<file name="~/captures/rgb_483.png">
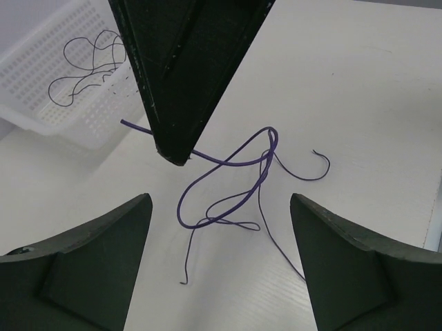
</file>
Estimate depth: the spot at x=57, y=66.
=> 55 cm
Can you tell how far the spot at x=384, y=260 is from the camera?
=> 6 cm
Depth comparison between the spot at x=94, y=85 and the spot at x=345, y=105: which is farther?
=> The spot at x=94, y=85
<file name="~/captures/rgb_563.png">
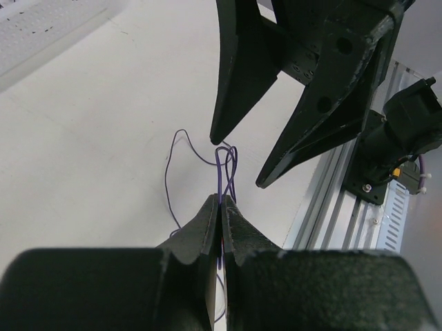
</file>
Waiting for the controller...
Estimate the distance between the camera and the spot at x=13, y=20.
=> 43 cm
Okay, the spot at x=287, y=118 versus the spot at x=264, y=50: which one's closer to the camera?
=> The spot at x=264, y=50
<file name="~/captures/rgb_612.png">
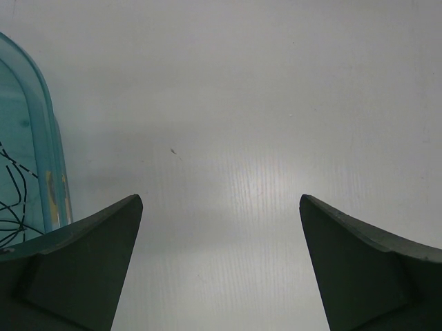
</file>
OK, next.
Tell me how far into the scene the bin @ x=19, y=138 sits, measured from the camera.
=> 26 cm
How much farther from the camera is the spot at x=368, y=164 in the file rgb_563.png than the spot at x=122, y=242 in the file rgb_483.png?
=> 35 cm
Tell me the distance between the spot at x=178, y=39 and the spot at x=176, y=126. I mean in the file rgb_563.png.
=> 20 cm
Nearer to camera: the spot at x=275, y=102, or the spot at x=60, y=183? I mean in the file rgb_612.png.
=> The spot at x=60, y=183
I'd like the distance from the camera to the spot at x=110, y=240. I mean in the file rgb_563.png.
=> 33 cm
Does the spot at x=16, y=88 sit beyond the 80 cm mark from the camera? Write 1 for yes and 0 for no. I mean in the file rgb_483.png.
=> 0
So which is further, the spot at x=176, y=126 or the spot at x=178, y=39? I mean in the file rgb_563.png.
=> The spot at x=178, y=39
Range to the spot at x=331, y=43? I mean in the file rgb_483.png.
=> 50 cm
